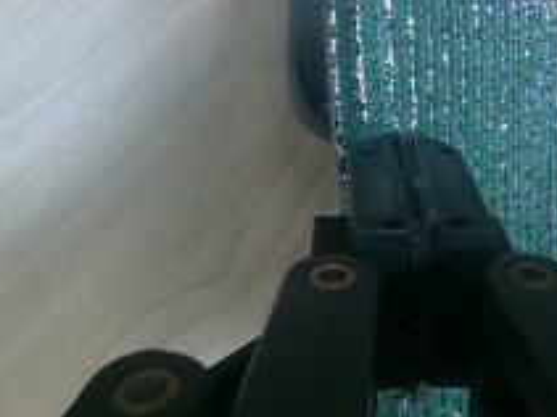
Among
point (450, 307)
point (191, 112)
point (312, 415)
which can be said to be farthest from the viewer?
point (191, 112)

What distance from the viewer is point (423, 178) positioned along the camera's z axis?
0.097m

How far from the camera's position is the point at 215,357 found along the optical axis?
0.795 ft

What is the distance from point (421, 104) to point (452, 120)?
0.014 metres

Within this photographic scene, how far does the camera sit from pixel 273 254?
0.238 meters

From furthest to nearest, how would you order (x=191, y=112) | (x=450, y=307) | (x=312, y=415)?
(x=191, y=112)
(x=450, y=307)
(x=312, y=415)

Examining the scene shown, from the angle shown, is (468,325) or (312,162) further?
(312,162)

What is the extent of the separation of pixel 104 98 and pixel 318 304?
0.615 feet

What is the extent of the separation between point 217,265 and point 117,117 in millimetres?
71

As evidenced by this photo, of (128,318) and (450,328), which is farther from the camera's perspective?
(128,318)

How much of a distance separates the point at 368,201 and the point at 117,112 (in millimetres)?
167

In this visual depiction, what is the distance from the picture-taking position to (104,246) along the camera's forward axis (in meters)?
0.239

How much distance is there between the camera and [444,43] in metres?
0.143

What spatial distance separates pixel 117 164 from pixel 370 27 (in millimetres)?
142

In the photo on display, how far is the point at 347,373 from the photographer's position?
58 mm

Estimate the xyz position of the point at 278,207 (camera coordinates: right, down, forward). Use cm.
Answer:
(0.1, -0.1, 23.7)

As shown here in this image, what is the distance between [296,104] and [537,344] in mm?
181

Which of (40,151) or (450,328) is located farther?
(40,151)

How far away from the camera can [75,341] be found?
24.2 cm

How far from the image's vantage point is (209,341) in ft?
0.794

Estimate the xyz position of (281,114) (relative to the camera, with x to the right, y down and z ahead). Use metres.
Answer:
(0.002, -0.038, 0.233)

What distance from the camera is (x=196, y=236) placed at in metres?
0.238

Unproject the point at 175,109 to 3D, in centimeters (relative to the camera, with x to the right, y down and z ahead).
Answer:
(-4.0, -4.0, 23.3)
